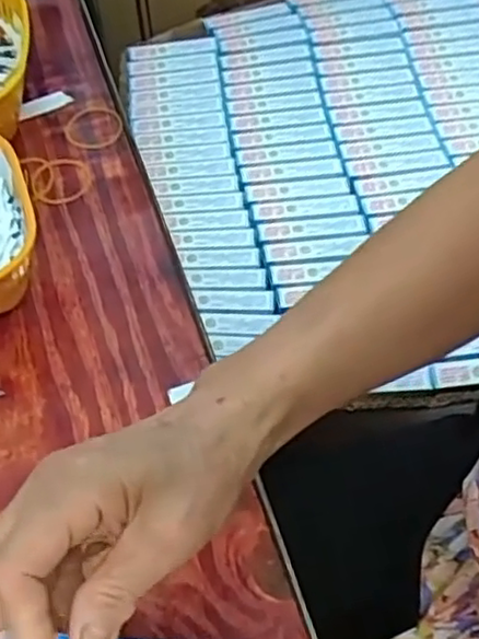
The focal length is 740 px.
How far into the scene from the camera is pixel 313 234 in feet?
2.132

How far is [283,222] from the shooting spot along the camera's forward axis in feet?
2.153

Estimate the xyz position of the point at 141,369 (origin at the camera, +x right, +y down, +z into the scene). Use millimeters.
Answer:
(-61, 31, 457)

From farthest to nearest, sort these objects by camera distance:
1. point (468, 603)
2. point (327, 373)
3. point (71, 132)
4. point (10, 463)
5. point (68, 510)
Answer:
point (71, 132)
point (10, 463)
point (468, 603)
point (327, 373)
point (68, 510)

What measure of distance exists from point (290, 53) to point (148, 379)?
1.506 ft

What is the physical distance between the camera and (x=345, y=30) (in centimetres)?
79.7

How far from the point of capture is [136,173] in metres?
0.553

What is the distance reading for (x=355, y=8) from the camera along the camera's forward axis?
81.8cm

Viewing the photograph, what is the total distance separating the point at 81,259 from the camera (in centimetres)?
50.7

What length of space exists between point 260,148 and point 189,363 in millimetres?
317

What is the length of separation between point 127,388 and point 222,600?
14.3cm

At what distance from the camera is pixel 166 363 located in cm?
46.0

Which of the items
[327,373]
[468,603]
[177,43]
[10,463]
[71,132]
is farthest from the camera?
[177,43]

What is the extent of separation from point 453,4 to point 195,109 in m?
0.301

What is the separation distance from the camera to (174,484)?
0.267 metres

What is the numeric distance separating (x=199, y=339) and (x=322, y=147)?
0.314m

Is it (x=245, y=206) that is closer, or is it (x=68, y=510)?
(x=68, y=510)

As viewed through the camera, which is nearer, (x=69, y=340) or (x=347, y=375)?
(x=347, y=375)

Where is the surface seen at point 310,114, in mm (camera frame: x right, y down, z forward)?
(66, -194, 736)

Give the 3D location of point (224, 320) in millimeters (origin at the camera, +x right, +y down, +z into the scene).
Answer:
(-12, 1, 597)

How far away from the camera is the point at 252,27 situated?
81.1 cm

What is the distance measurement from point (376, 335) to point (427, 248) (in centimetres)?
4.5

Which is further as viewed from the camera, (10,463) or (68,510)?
(10,463)
